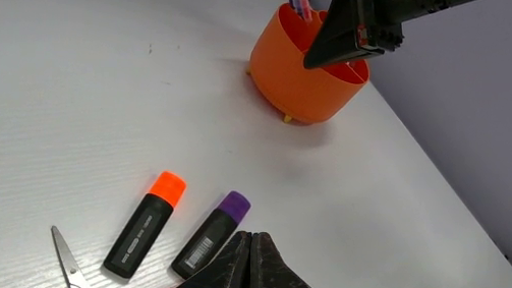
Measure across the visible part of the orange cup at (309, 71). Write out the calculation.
True span ≈ 13.9 cm
Edges: (268, 24), (341, 107)
Span in pixels = √((341 − 268)² + (107 − 24)²) = 111 px
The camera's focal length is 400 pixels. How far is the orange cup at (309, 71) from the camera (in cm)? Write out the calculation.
Depth = focal length × true span ÷ span in pixels = 400 × 13.9 ÷ 111 = 50.1 cm
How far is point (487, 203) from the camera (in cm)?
73.5
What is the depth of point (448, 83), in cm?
73.9
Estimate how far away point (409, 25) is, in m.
0.766
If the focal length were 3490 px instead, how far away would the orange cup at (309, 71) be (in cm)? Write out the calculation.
Depth = focal length × true span ÷ span in pixels = 3490 × 13.9 ÷ 111 = 437.0 cm
